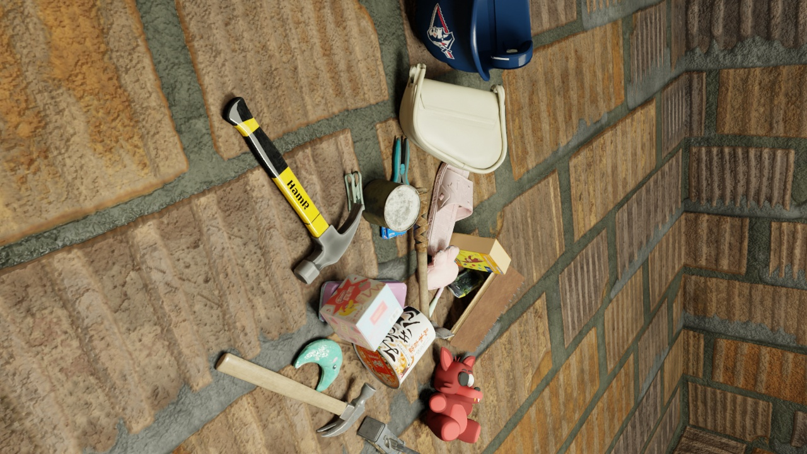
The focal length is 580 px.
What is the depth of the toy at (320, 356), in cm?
104.0
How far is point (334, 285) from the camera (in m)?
1.087
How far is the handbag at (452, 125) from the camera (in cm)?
116.5
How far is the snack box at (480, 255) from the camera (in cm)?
129.6
